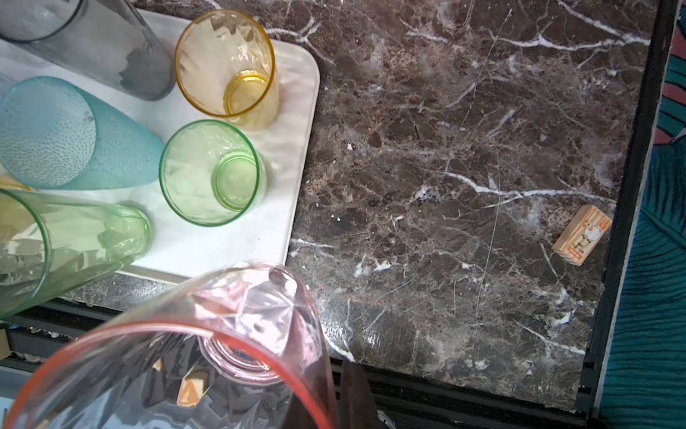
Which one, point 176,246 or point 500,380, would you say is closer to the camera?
point 176,246

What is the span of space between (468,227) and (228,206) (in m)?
0.277

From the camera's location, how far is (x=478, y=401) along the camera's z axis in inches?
13.81

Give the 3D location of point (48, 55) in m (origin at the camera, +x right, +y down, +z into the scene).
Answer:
(-0.210, -0.106, 0.195)

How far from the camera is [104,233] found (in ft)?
0.796

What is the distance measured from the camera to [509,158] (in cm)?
34.8

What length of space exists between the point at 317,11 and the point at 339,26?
0.029 m

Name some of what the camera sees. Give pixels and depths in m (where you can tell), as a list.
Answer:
- short pink glass [204,371]
- small wooden block [582,235]: 0.338 m

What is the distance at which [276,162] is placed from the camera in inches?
12.92

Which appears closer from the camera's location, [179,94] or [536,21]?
[179,94]

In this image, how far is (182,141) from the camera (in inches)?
9.75

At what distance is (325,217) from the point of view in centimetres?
33.7

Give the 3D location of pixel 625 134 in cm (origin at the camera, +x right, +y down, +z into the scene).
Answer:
(32.5, -8.7, 35.4)

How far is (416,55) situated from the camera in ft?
1.112

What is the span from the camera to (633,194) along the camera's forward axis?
37.9cm

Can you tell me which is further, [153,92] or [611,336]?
[611,336]

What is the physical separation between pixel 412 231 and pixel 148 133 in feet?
0.989

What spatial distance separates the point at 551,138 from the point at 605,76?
0.296 feet
